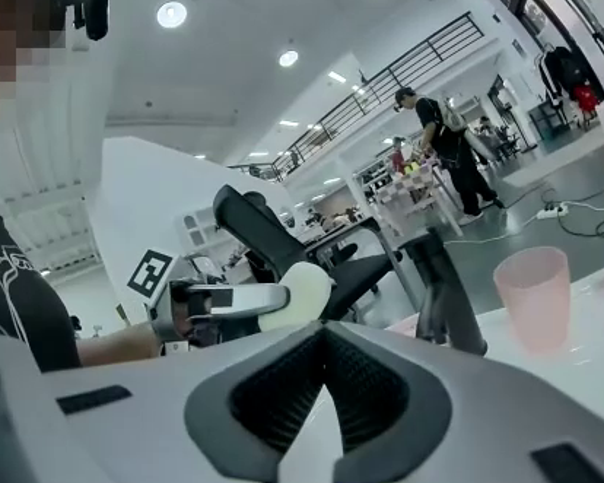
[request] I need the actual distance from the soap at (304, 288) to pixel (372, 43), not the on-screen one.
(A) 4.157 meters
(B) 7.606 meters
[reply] B
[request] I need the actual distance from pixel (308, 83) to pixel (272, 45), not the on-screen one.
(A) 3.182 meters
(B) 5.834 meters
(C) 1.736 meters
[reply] C
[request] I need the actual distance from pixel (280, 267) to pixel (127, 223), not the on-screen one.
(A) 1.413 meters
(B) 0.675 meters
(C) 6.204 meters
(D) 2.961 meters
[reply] D
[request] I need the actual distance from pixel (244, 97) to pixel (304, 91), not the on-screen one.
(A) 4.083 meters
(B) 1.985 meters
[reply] B
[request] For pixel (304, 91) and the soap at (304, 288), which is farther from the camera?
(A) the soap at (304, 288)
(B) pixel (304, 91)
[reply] B
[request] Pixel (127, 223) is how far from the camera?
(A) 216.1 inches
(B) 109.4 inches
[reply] B
